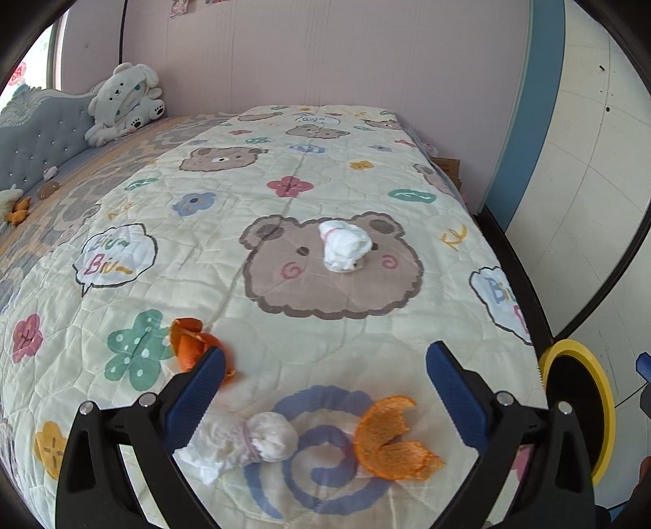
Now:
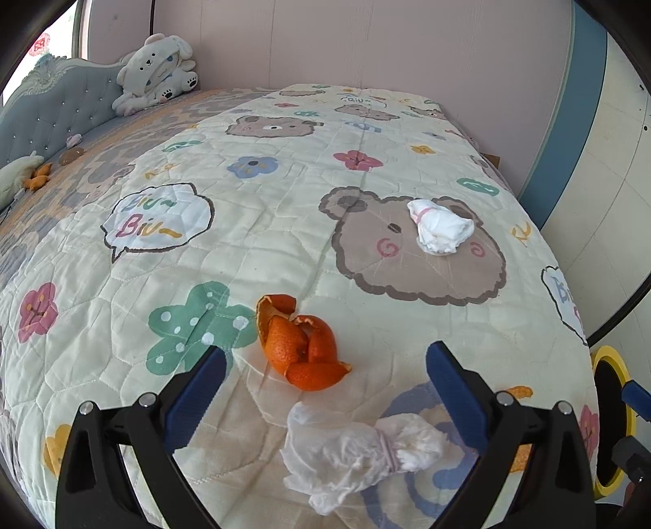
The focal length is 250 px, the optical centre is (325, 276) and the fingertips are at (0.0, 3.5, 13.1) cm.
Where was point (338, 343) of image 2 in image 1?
[236, 355]
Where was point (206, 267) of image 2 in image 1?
[148, 298]
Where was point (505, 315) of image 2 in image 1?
[411, 324]
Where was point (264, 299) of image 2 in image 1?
[175, 322]
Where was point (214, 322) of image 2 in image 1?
[150, 341]
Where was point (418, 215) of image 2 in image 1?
[325, 237]
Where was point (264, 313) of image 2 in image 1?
[176, 332]
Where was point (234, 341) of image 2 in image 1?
[161, 355]
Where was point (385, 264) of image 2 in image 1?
[286, 286]
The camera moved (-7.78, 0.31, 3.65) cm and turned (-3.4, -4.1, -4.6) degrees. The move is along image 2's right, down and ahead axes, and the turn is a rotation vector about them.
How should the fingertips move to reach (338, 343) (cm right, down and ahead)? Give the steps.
In image 1: (236, 355)
Lens distortion: too large to triangulate
Estimated depth ≈ 17.5 cm
Right of the camera = (x - centre x) · depth / focal length = (338 - 325) · 17.5 / 250 = 0.9 cm
Down from the camera = (y - centre y) · depth / focal length = (343 - 276) · 17.5 / 250 = 4.7 cm
Offset = (right, down, depth) - fingertips = (0.9, 4.7, 17.5) - (0.0, 3.5, 13.1) = (0.9, 1.2, 4.4) cm
Between the fingers? no
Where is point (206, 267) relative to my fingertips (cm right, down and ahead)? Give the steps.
In image 1: (148, 298)
Lens distortion: too large to triangulate
Estimated depth ≈ 21.2 cm
Right of the camera ≈ -11.0 cm
Down from the camera ≈ -0.8 cm
Offset = (right, down, depth) - fingertips = (-11.0, -0.8, 21.2) - (0.0, 3.5, 13.1) = (-11.0, -4.3, 8.1) cm
Between the fingers? no
